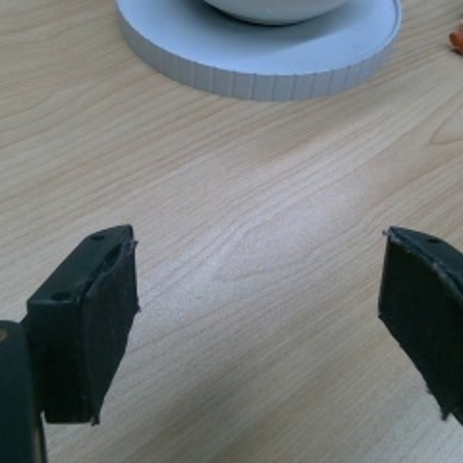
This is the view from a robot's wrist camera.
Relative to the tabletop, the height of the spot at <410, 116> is 0 mm.
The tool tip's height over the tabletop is 41 mm.
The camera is 139 mm above the tabletop.
